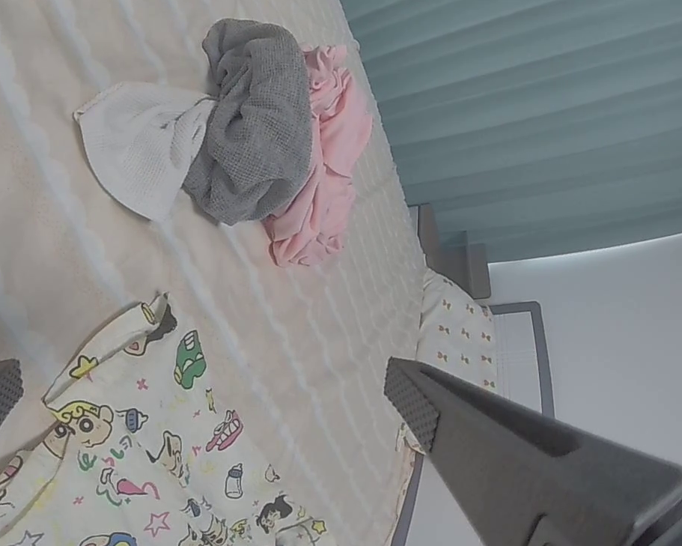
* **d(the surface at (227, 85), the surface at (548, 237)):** 186.9 cm
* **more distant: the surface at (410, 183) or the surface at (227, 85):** The surface at (410, 183)
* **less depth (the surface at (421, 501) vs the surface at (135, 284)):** The surface at (135, 284)
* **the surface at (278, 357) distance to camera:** 48.4 cm
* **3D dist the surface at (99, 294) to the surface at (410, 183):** 166.7 cm
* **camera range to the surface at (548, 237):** 185.4 cm
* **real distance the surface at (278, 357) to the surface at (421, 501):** 103.7 cm
